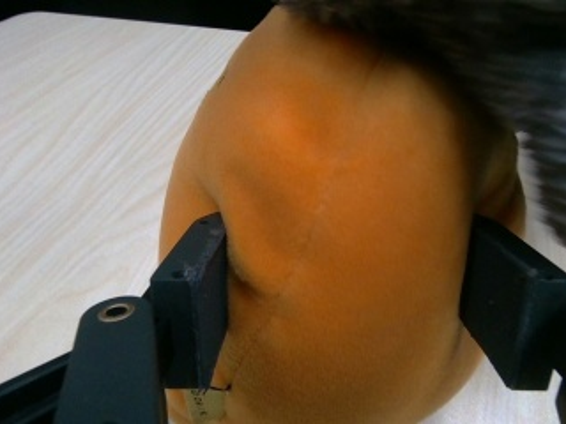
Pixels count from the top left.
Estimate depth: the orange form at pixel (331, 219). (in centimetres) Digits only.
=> 7.5
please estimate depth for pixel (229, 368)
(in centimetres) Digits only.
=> 8.9
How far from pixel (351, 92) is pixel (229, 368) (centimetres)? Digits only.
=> 6.7
